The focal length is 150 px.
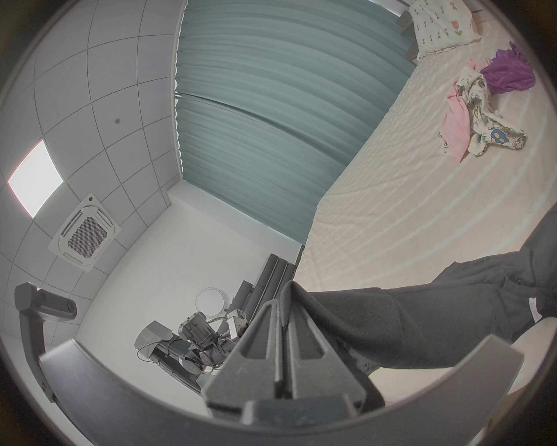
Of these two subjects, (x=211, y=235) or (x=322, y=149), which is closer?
(x=322, y=149)

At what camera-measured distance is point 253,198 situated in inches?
98.61

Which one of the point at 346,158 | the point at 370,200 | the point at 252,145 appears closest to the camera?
the point at 370,200

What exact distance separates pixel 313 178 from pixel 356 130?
76.5 cm

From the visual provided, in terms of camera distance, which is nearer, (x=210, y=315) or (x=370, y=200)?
(x=370, y=200)

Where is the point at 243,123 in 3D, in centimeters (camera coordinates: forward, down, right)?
(160.9, -121.7, -42.2)

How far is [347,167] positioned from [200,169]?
2384 mm

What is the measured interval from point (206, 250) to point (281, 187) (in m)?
1.768

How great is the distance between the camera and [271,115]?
4.728 feet

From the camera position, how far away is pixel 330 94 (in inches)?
43.16

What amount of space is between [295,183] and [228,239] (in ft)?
5.534

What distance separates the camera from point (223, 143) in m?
1.907

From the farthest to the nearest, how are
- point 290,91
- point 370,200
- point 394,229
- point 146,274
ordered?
point 146,274
point 290,91
point 370,200
point 394,229

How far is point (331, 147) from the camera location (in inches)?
58.44

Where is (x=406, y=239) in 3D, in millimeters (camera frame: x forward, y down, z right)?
(337, 45, 357)

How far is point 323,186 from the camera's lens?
1.870 m

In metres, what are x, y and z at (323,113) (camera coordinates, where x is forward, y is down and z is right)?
(1.257, -1.085, 0.456)

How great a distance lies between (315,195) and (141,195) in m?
2.825

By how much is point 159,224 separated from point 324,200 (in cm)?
305.2

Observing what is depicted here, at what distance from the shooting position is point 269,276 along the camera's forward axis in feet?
7.997

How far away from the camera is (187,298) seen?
2103mm

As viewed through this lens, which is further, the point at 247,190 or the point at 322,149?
the point at 247,190

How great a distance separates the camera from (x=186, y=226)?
2.691 m
